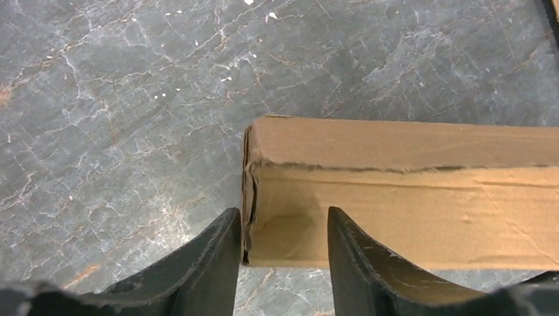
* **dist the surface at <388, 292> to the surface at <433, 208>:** 11.2 centimetres
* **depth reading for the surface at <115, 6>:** 33.0 centimetres
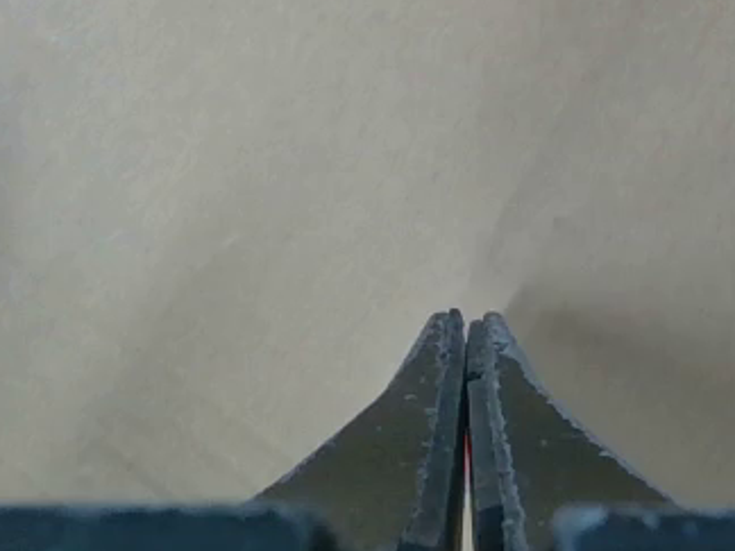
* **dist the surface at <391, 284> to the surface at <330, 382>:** 2.3 centimetres
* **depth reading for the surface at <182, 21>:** 21.2 centimetres
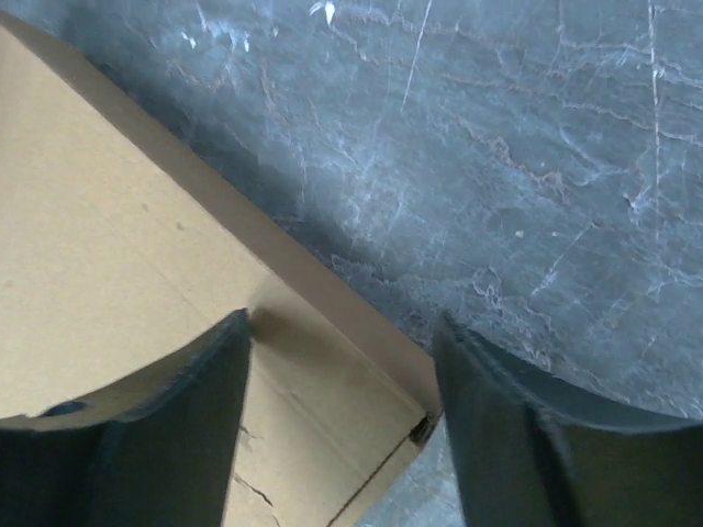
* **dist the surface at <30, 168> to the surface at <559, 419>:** 20.7 centimetres
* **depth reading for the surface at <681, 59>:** 15.6 centimetres
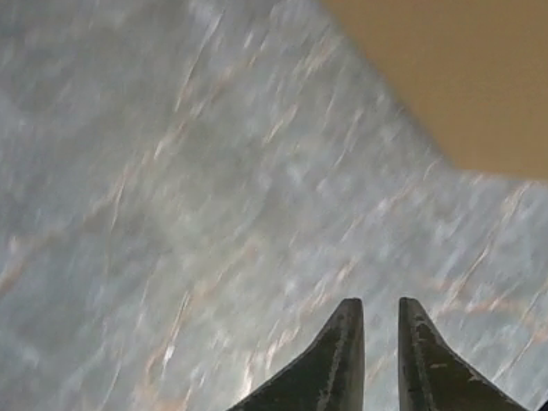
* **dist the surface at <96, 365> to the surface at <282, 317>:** 6.9 centimetres
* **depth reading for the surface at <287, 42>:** 23.3 centimetres
